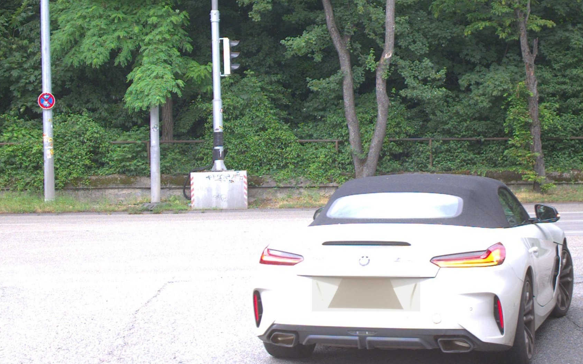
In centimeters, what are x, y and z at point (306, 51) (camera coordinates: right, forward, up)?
(39, 3026, 330)

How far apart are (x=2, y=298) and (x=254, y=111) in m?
19.7

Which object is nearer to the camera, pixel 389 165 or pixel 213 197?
pixel 213 197

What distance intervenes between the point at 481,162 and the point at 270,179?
18.8 ft

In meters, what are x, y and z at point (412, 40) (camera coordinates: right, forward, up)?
(3.20, 31.41, 3.73)

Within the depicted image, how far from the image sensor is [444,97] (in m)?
30.7

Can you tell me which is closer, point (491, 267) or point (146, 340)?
point (491, 267)

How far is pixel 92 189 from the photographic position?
3129cm

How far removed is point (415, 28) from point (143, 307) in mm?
21071

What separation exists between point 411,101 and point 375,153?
2250 mm

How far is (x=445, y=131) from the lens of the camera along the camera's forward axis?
32517 mm

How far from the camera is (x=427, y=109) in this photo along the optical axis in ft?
107

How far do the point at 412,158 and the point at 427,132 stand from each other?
0.93 m

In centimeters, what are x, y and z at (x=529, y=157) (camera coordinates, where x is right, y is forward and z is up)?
(612, 3052, 61)

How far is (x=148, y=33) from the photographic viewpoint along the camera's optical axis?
31.2 meters

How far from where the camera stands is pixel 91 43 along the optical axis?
104ft

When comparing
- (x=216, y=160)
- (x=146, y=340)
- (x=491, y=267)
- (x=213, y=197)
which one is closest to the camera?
(x=491, y=267)

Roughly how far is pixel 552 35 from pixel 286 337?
26.9m

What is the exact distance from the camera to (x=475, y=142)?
105 ft

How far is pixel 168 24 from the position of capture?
3115 centimetres

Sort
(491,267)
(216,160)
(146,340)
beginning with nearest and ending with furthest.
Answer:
(491,267)
(146,340)
(216,160)

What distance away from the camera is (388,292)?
7.30 m
